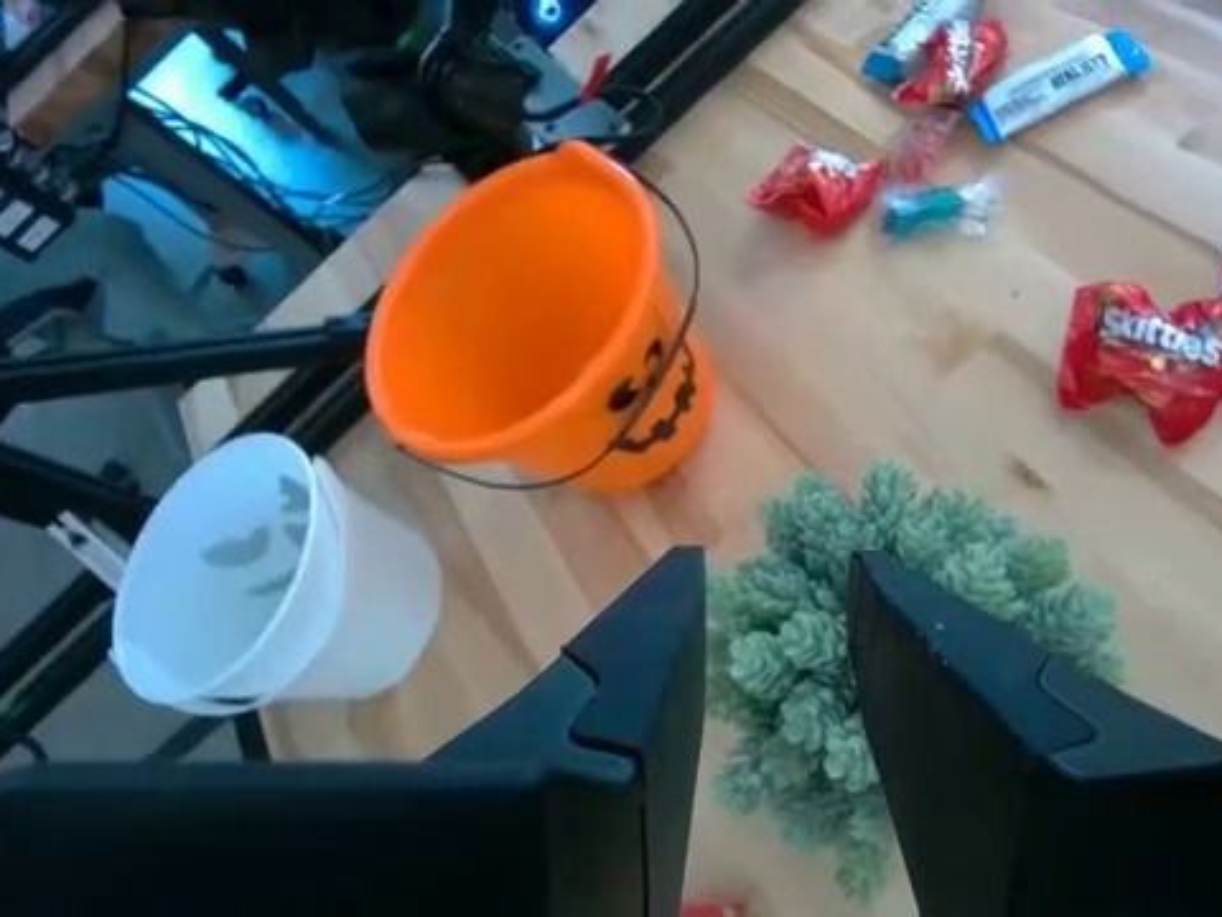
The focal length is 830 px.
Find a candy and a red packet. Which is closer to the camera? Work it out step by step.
Candy: pixel (1149, 355), depth ~ 36.2 cm
Red packet: pixel (821, 187), depth ~ 48.1 cm
Compare the depths: 36.2 < 48.1
Answer: candy
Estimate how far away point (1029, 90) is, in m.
0.462
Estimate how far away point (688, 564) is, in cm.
10.0
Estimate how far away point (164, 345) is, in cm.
51.9
